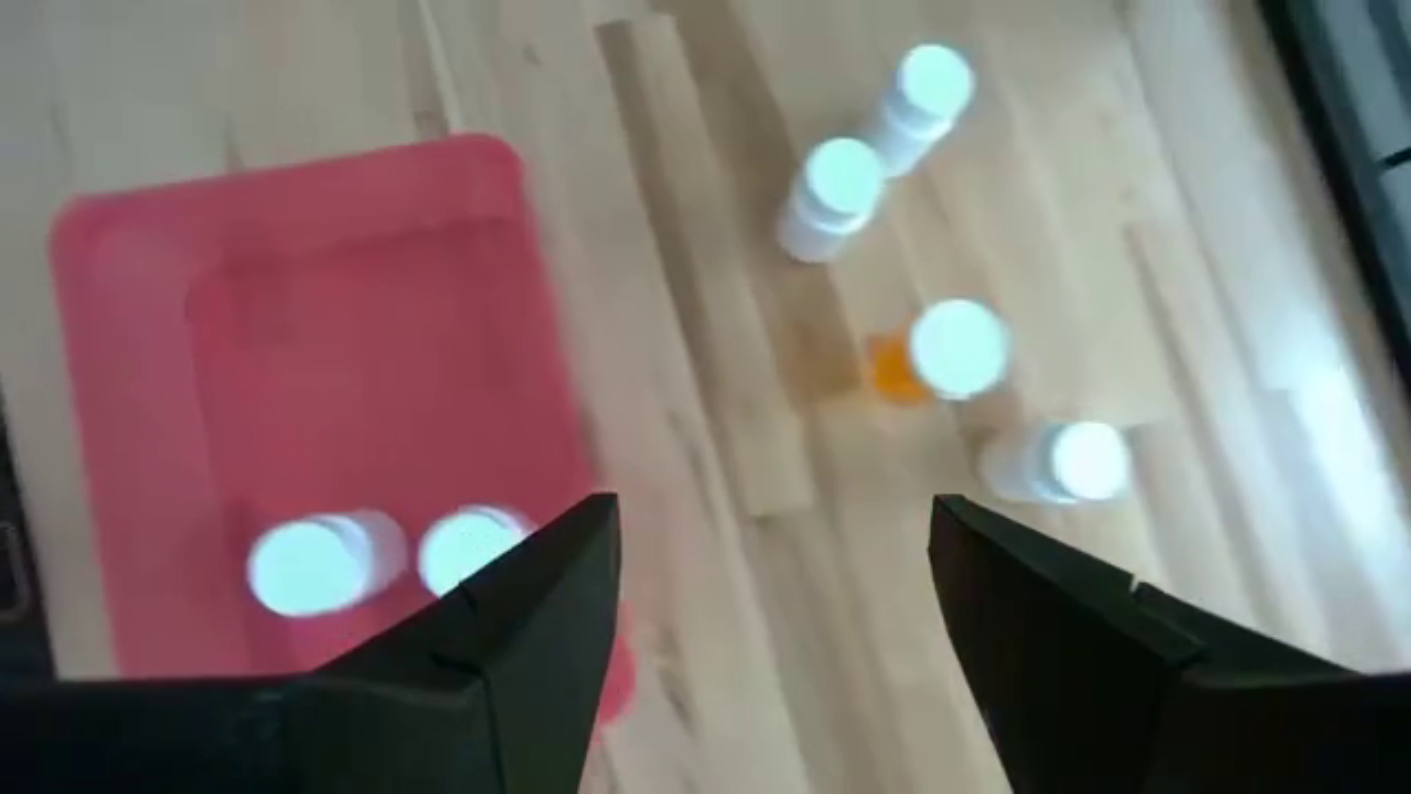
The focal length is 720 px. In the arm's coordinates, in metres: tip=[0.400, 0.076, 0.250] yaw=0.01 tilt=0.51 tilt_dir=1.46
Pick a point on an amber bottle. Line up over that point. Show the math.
Amber bottle: at (953, 351)
Where the gripper would land: (704, 508)
Offset right in the image ~ 0.109 m
Offset up in the image ~ 0.070 m
Image right, in the arm's axes = (cos(yaw), sin(yaw)) = (cos(0.01), sin(0.01)) = (1.000, 0.010)
Image up, in the arm's axes = (-sin(yaw), cos(yaw)) = (-0.010, 1.000)
Move = offset right * image right + offset up * image up = 0.109 * (1.000, 0.010) + 0.070 * (-0.010, 1.000) = (0.108, 0.071) m
Goal = tip + move = (0.400, 0.076) + (0.108, 0.071) = (0.508, 0.147) m
Length of the move = sqrt(0.108**2 + 0.071**2) = 0.129 m
Lined up already (within 0.02 m)? 0.129 >= 0.02, so no
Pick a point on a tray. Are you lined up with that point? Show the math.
Tray: at (329, 309)
Where the gripper would land: (704, 508)
Offset right in the image ~ -0.188 m
Offset up in the image ~ 0.096 m
Image right, in the arm's axes = (cos(yaw), sin(yaw)) = (cos(0.01), sin(0.01)) = (1.000, 0.010)
Image up, in the arm's axes = (-sin(yaw), cos(yaw)) = (-0.010, 1.000)
Move = offset right * image right + offset up * image up = -0.188 * (1.000, 0.010) + 0.096 * (-0.010, 1.000) = (-0.189, 0.094) m
Goal = tip + move = (0.400, 0.076) + (-0.189, 0.094) = (0.211, 0.170) m
Length of the move = sqrt((-0.189)**2 + 0.094**2) = 0.211 m
Lined up (within 0.02 m)? 0.211 >= 0.02, so no
